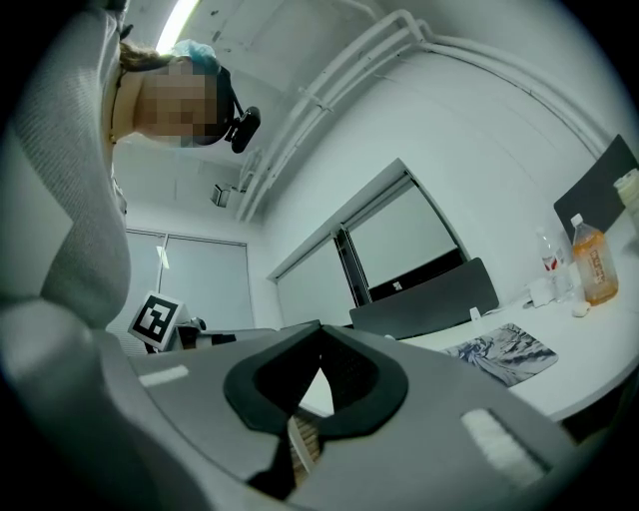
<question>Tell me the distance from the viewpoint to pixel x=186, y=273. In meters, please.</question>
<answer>1.481 m from the camera.</answer>
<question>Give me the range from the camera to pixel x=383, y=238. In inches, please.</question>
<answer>It's 42.5 in away.</answer>
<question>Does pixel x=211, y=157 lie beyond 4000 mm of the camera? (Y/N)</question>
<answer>N.</answer>
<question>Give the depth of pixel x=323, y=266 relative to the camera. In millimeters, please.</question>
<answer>Around 1472 mm.</answer>
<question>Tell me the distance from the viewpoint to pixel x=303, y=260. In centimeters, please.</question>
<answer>It's about 173.4 cm away.</answer>
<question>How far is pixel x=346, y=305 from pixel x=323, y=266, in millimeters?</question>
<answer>I get 440 mm.</answer>
